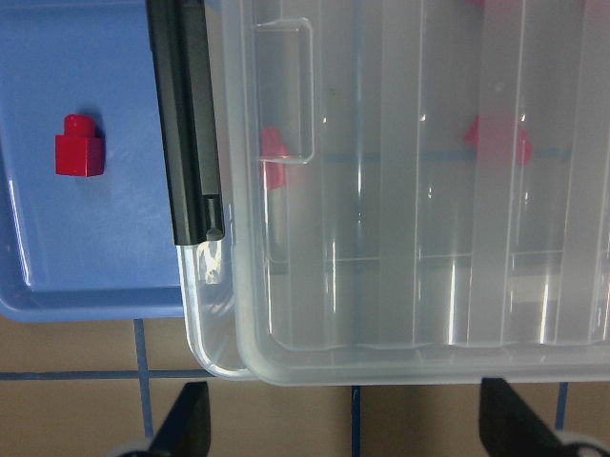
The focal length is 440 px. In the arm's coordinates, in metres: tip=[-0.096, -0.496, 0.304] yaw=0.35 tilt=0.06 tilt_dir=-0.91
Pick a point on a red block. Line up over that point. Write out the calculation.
Red block: pixel (79, 149)
Where the gripper would land: (316, 237)
Error right in the picture ~ -0.221 m
Error up in the picture ~ 0.095 m
Picture right, in the arm's axes = (cos(yaw), sin(yaw)) = (cos(0.35), sin(0.35)) = (0.939, 0.343)
Picture up, in the arm's axes = (-sin(yaw), cos(yaw)) = (-0.343, 0.939)
Move = error right * picture right + error up * picture up = -0.221 * (0.939, 0.343) + 0.095 * (-0.343, 0.939) = (-0.240, 0.013) m
New position = tip + move = (-0.096, -0.496) + (-0.240, 0.013) = (-0.336, -0.483) m
Distance to move = sqrt((-0.240)**2 + 0.013**2) = 0.240 m
Lined up to begin with (within 0.02 m)? 0.240 >= 0.02, so no
